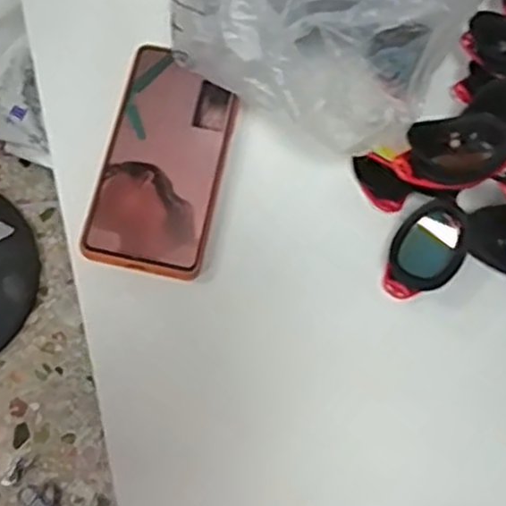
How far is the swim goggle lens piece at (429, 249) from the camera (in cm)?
43.7
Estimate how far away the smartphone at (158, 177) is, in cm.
46.9
